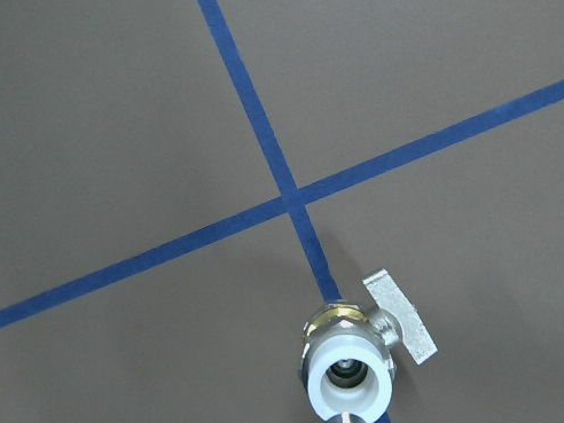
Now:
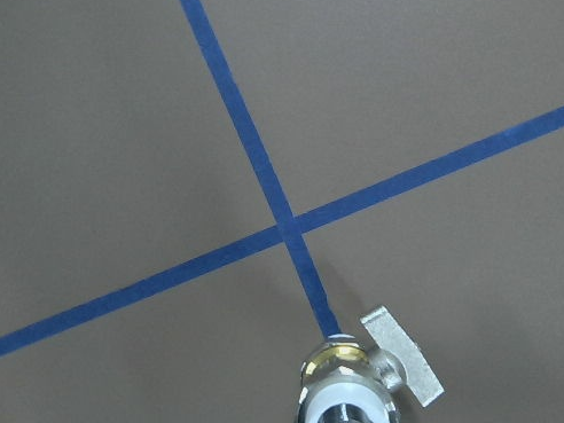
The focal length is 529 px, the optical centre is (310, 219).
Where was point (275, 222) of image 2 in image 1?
[280, 194]
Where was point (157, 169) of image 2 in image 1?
[167, 143]
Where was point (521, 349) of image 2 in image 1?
[511, 313]
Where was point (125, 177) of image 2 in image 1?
[137, 150]
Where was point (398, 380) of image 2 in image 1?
[395, 337]
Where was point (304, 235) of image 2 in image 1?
[307, 206]
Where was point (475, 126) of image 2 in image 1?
[468, 103]
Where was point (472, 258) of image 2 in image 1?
[466, 228]
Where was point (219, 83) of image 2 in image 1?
[227, 61]
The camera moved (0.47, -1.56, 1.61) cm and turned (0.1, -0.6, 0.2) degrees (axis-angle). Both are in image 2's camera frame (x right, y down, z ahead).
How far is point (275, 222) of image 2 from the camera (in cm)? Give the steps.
Match in image 1: (280, 194)
Lens distortion: small
With the camera's turn undone = (280, 194) rotated by (-0.1, 0.6, -0.2) degrees = (285, 195)
Shift in y = 195 - 222 = -27 px
Pixels from centre = 195 - 219 = -24 px
Depth = (focal length × move down - pixels from centre × move ahead) / shift = (529 × (-1.56) - (-24) × 1.61) / (-27) = (-825.24 - (-38.64)) / (-27) = -786.6 / (-27) = 29.1 cm
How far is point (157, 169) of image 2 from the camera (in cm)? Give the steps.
Match in image 1: (167, 143)
Lens distortion: small
With the camera's turn undone = (167, 143) rotated by (-0.1, 0.6, -0.2) degrees = (173, 145)
Shift in y = 145 - 169 = -24 px
Pixels from centre = 145 - 219 = -74 px
Depth = (focal length × move down - pixels from centre × move ahead) / shift = (529 × (-1.56) - (-74) × 1.61) / (-24) = (-825.24 - (-119.14)) / (-24) = -706.1 / (-24) = 29.4 cm
